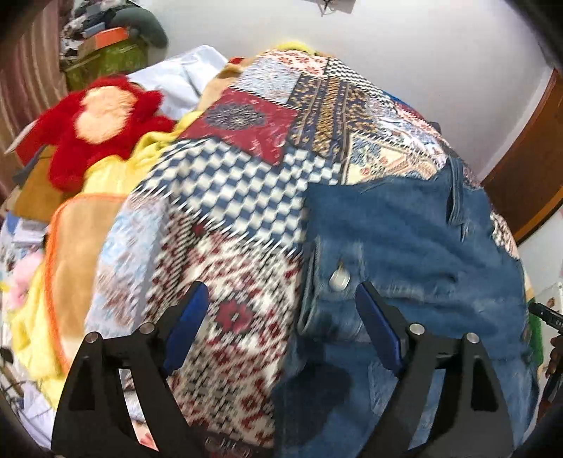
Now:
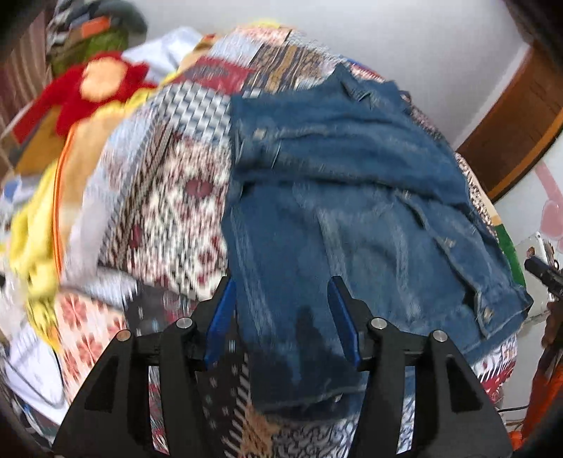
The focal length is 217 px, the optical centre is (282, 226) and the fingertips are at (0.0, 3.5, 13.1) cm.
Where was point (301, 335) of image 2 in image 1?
out of view
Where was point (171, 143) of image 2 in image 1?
[192, 240]
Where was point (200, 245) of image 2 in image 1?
[242, 389]
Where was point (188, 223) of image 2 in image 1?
[225, 366]
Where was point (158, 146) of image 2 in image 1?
[174, 251]
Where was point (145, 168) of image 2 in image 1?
[159, 291]
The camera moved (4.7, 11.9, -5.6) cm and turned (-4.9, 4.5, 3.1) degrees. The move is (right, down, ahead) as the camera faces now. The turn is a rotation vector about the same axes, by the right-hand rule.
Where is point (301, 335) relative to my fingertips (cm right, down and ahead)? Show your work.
In image 1: out of view, so can't triangulate
Estimated depth ≈ 14.1 cm
Right of the camera ≈ 1.4 cm
Down from the camera ≈ 7.8 cm
From the fingertips = (right, down, depth) − fingertips = (1.4, 7.8, 14.1) − (0.0, 3.5, 13.1) = (1.4, 4.3, 1.0) cm
Between the fingers? no
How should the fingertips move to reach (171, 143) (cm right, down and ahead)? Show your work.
In image 1: (192, 240)
Lens distortion: too large to triangulate
Estimated depth ≈ 26.0 cm
Right of the camera ≈ -15.5 cm
Down from the camera ≈ -11.7 cm
From the fingertips = (right, down, depth) − fingertips = (-15.5, -11.7, 26.0) − (0.0, 3.5, 13.1) = (-15.5, -15.2, 12.9) cm
Between the fingers? no
